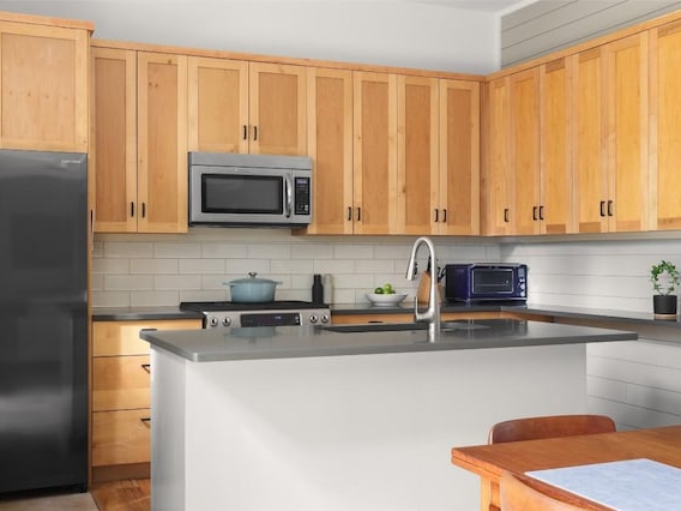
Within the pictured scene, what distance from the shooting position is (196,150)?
5036mm

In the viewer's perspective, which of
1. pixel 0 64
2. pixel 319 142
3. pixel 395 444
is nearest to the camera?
pixel 395 444

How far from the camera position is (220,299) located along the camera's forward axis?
5.45 meters

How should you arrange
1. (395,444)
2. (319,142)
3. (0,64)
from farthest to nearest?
(319,142)
(0,64)
(395,444)

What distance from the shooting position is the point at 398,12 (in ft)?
19.4

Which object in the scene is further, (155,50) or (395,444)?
(155,50)

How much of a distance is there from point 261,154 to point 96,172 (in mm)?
975

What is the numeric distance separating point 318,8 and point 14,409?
316cm

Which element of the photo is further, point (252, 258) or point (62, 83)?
point (252, 258)

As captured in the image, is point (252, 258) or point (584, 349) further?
point (252, 258)

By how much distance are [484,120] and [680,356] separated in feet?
6.77

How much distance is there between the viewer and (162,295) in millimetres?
5281

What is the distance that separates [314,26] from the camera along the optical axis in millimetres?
5682

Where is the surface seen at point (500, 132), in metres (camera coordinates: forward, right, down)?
(5.64, 1.06, -0.81)

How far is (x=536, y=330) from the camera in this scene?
3.46 metres

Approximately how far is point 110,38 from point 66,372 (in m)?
2.10

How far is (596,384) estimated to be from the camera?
5.26 meters

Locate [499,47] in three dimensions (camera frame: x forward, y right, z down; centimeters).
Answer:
(620, 115, -151)

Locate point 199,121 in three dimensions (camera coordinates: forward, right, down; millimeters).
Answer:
(5055, -830, -788)

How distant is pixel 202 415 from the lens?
2831 mm

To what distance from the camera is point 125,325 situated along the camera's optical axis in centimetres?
460

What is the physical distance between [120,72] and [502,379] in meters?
2.87

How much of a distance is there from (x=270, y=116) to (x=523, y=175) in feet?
5.36
